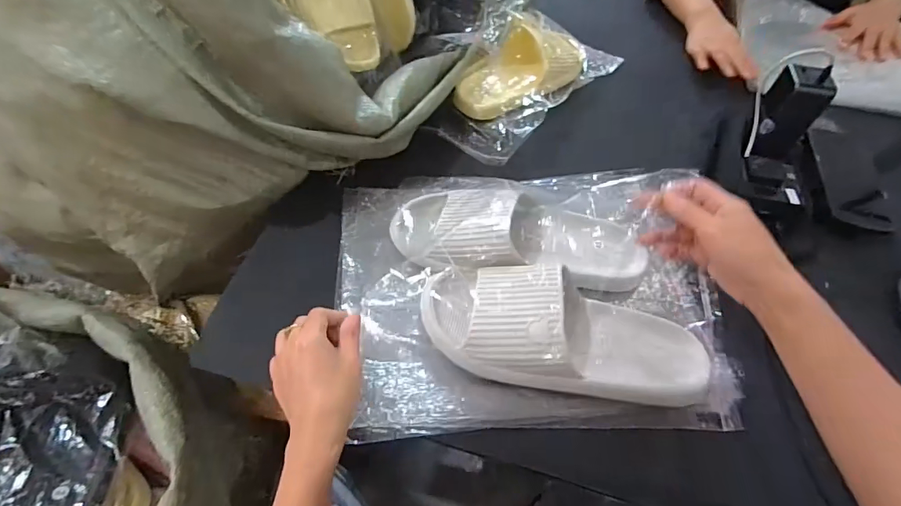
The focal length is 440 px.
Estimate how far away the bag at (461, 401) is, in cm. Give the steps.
Edges: (338, 307), (717, 294)
Physical span parallel to the image plane ≈ 39.9 cm
Span in pixels = √((717 - 338)² + (307 - 294)²) = 379 px
Distance from the camera = focal length · physical span / span in pixels = 440 · 39.9 / 379 = 46.3 cm
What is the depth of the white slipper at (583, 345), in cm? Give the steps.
Edges: (420, 310), (707, 352)
Physical span parallel to the image plane ≈ 27.4 cm
Span in pixels = √((707 - 420)² + (352 - 310)²) = 290 px
Distance from the camera = focal length · physical span / span in pixels = 440 · 27.4 / 290 = 41.6 cm
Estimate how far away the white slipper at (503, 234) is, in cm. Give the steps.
Edges: (391, 221), (649, 255)
Physical span parallel to the image plane ≈ 28.4 cm
Span in pixels = √((649 - 391)² + (255 - 221)²) = 260 px
Distance from the camera = focal length · physical span / span in pixels = 440 · 28.4 / 260 = 48.1 cm
